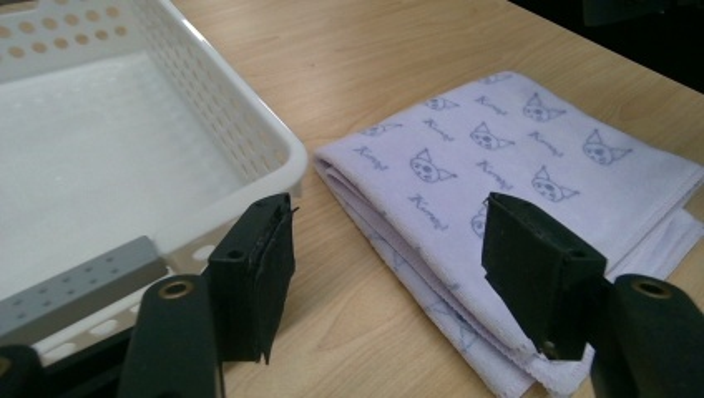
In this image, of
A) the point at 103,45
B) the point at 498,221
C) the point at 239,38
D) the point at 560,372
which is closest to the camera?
the point at 498,221

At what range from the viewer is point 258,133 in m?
0.17

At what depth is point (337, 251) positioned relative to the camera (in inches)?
8.42

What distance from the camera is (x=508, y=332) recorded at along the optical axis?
161mm

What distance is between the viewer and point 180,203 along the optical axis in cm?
22.5

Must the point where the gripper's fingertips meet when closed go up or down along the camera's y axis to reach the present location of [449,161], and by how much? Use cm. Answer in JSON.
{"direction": "up", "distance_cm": 3.2}

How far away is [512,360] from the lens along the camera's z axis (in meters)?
0.17

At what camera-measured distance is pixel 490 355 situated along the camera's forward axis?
0.17 m

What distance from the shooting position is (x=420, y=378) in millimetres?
172

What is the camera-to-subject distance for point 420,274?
7.57 inches

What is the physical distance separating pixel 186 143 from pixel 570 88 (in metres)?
0.35

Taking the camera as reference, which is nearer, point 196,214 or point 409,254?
point 196,214

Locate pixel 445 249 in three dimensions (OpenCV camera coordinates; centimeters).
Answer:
(4.8, 2.6, 18.4)

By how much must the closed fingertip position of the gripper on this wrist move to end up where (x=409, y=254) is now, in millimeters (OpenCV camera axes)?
(22, 23, 85)

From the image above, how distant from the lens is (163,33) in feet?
0.81

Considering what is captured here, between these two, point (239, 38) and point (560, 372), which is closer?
point (560, 372)

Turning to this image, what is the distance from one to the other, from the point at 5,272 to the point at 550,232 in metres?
0.25

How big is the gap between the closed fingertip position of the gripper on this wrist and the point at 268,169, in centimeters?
9.1

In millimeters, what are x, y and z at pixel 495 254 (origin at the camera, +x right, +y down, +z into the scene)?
(37, 14, 93)

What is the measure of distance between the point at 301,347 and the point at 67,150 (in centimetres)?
21.3

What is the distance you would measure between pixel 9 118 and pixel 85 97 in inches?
1.95

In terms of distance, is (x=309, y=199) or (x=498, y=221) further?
(x=309, y=199)

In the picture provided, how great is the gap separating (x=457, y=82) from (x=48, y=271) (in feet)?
1.10

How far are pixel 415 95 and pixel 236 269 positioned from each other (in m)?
0.28

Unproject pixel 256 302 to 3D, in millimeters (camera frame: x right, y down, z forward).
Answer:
(-19, 20, 71)

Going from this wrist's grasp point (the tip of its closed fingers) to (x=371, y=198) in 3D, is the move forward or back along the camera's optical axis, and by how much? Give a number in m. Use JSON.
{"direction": "forward", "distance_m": 0.091}

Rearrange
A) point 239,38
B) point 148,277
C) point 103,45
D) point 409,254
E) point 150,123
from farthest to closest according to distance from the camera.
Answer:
1. point 239,38
2. point 103,45
3. point 150,123
4. point 409,254
5. point 148,277
